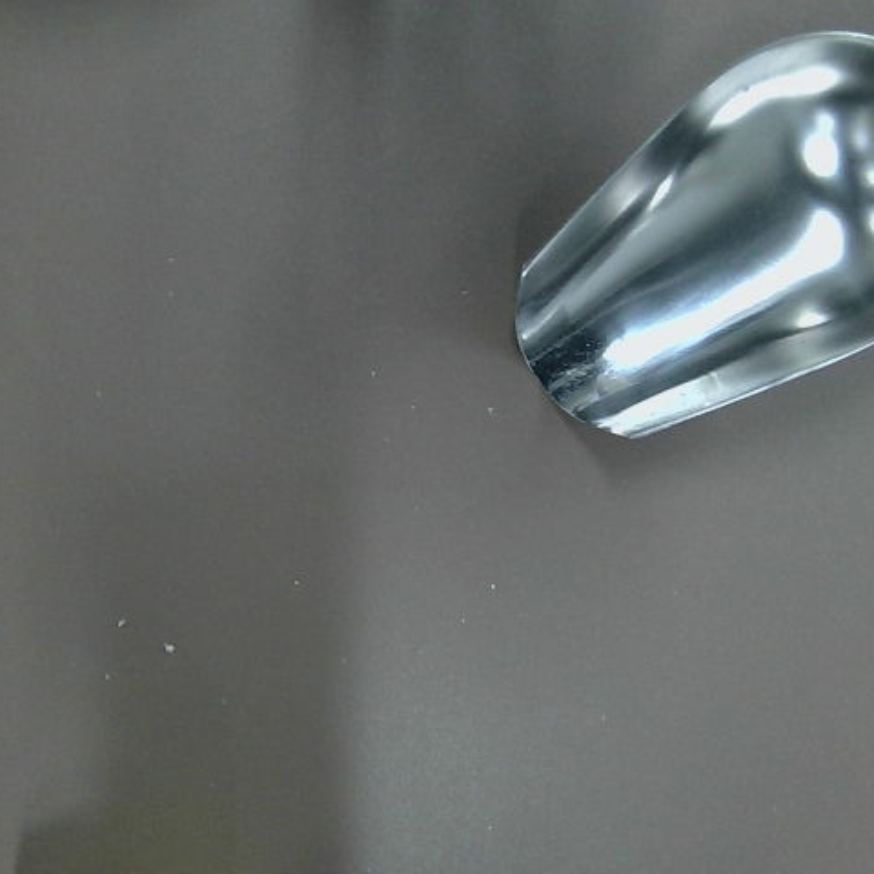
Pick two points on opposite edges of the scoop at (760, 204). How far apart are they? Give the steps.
Real span ≈ 10.1 cm
Opposite edges: (703, 91), (838, 360)
Apparent span = √((838 - 703)² + (360 - 91)²) = 301 px
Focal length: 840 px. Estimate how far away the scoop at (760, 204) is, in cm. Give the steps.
Depth = focal length × real span / apparent span = 840 × 10.1 / 301 = 28.2 cm
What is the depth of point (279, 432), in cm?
30.2
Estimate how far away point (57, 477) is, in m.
0.303
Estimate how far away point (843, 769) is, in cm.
30.5
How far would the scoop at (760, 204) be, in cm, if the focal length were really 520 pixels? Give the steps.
Depth = focal length × real span / apparent span = 520 × 10.1 / 301 = 17.4 cm
